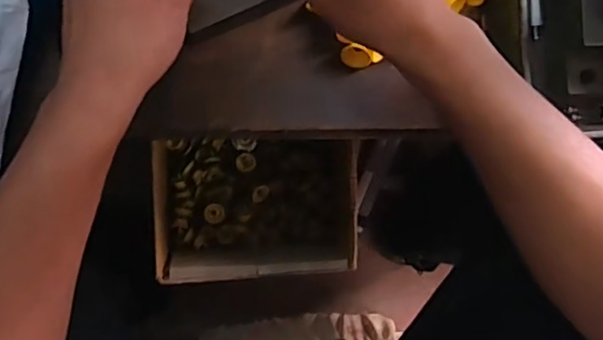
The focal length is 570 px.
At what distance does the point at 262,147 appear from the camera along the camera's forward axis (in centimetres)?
74.3

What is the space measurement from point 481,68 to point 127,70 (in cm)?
20.3

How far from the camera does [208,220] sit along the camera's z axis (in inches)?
28.69

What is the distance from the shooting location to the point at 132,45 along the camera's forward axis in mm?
296

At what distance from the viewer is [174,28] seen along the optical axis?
0.32 m

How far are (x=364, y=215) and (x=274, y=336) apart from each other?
236mm

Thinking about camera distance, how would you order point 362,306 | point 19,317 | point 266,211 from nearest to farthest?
point 19,317 → point 266,211 → point 362,306

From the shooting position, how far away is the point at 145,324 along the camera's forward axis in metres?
0.78

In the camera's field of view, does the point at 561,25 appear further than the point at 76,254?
Yes

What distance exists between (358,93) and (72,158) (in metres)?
0.24

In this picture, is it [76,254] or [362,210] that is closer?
[76,254]

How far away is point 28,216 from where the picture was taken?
286 mm

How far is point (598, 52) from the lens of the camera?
42.4 centimetres

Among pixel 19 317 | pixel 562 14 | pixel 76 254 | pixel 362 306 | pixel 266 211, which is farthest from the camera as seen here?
pixel 362 306

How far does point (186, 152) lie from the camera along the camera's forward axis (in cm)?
75.0

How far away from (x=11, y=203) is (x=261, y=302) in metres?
0.61

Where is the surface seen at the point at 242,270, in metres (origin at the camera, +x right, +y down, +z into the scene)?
(-0.068, 0.117, 0.662)

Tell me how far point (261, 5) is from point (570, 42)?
0.23 meters

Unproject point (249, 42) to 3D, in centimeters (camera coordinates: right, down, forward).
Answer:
(-4.1, -9.9, 44.2)

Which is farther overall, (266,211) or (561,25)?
(266,211)

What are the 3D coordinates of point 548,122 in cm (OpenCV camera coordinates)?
(15.0, -2.9, 34.5)

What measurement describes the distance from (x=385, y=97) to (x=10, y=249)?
29.5 centimetres

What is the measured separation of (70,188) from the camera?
294 millimetres
